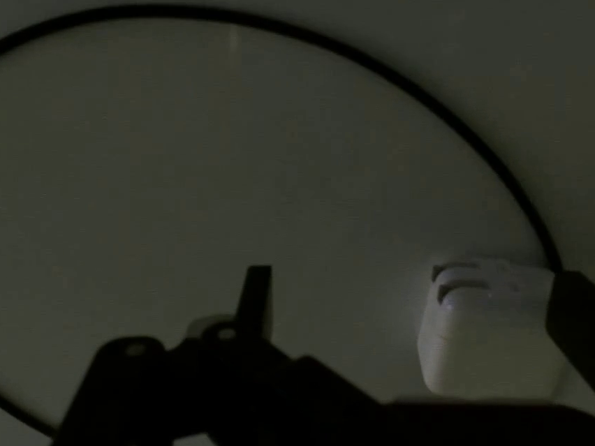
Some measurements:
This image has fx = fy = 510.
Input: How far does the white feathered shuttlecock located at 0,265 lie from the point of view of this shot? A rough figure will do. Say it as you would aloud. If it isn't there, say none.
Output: none
